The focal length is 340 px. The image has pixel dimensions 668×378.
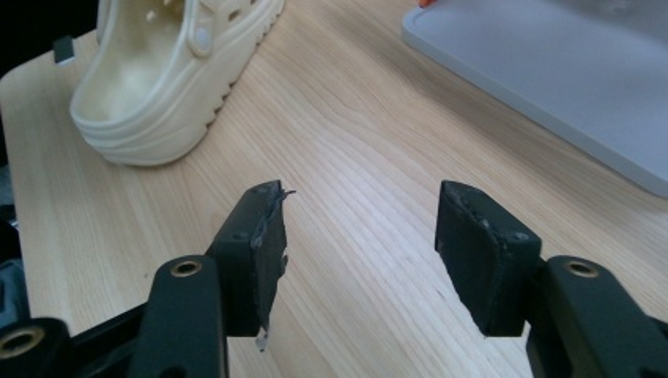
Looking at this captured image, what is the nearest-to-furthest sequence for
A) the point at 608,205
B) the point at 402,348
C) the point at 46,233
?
the point at 402,348 < the point at 608,205 < the point at 46,233

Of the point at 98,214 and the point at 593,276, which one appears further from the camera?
the point at 98,214

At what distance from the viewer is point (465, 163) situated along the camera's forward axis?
0.740 ft

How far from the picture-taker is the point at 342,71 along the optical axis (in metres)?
0.290

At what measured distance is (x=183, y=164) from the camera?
10.33 inches

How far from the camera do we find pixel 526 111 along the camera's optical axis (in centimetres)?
23.5

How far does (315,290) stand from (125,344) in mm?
136

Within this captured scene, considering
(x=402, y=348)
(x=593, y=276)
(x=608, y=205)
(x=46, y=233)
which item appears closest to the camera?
(x=593, y=276)

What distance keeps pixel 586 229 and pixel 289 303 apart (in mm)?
173

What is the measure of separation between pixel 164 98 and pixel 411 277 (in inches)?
7.86

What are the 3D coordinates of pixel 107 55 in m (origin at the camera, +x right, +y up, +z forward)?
(-0.177, 0.104, 0.267)

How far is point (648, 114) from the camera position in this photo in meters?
0.211

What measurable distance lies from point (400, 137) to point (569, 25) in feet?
0.542

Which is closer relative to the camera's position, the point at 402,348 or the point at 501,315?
the point at 501,315

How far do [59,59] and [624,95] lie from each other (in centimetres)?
51.4

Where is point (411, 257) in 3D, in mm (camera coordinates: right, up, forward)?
(45, -40, 197)

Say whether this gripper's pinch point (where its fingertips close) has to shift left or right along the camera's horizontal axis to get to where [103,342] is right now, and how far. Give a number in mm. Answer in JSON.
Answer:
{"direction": "left", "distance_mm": 52}

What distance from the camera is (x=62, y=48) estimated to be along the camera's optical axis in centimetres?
38.0

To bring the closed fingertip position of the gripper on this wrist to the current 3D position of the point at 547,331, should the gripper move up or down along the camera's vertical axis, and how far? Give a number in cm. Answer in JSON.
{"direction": "down", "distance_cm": 1.9}

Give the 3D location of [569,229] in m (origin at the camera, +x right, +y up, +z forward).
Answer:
(0.134, -0.023, 0.192)

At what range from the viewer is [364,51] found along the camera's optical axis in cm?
30.0

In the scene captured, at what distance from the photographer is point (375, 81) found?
27.8 centimetres

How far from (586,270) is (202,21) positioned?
0.895 feet

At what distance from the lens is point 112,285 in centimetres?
21.7

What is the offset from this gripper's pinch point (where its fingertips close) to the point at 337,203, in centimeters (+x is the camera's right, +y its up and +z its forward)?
(-0.6, -0.3, 11.1)

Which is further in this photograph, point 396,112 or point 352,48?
point 352,48

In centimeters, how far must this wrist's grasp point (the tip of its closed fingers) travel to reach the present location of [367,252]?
9.7
